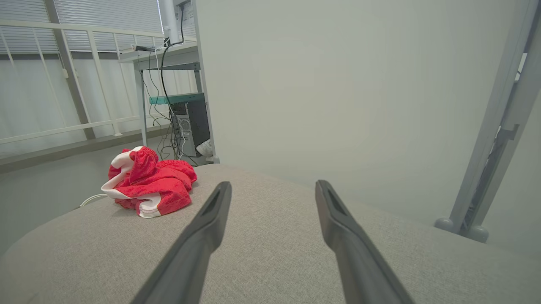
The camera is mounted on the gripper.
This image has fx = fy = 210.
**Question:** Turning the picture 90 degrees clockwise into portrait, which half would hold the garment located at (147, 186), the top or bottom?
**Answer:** top

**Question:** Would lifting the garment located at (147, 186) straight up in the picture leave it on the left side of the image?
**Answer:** yes

